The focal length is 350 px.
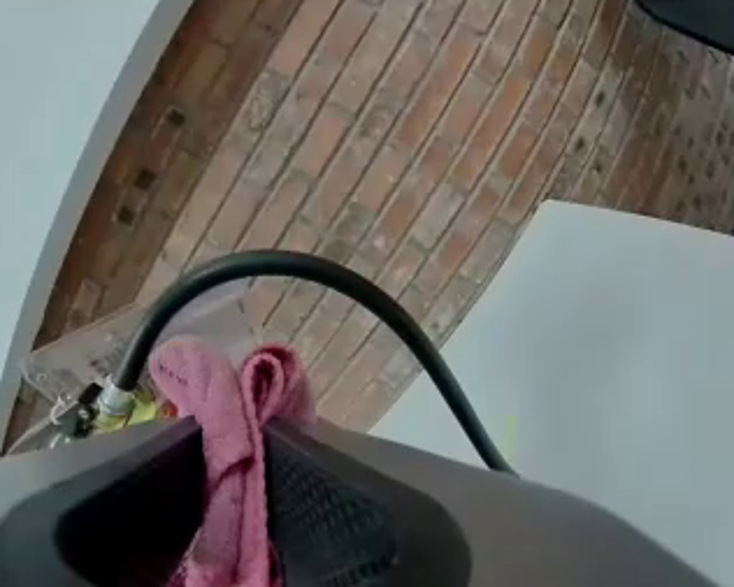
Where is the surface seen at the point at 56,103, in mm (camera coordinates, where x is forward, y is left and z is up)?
(304, 400, 260)

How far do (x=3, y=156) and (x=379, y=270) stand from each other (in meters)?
0.652

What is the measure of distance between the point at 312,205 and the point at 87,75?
0.404 metres

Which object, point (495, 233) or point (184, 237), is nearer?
point (184, 237)

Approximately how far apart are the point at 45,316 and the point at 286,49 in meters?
0.715

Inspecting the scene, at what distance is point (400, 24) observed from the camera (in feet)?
1.686

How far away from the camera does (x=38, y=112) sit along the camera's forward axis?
0.979 feet

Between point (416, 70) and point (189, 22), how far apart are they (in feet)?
1.293

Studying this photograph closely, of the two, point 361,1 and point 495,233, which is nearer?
point 361,1

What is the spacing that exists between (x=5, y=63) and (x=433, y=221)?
0.745 metres

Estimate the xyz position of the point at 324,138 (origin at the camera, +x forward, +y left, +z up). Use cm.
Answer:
(54.7, 5.9, 25.4)

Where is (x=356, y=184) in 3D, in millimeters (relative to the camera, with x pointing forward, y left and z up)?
(584, 12, 181)

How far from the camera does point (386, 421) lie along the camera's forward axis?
73.2 centimetres

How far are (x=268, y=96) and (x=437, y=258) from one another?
0.407 metres

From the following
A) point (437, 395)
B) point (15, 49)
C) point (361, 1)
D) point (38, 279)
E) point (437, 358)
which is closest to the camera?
point (437, 358)

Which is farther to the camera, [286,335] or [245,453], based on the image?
[286,335]

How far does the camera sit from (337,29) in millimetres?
493

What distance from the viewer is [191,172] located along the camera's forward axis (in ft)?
1.678

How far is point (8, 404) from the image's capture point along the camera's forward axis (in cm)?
49.1

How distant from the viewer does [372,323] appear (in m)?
0.673

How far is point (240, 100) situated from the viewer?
49.3cm

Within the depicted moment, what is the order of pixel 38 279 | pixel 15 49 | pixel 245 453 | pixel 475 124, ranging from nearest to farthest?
pixel 245 453, pixel 15 49, pixel 38 279, pixel 475 124

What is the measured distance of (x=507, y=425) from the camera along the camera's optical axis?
511 millimetres
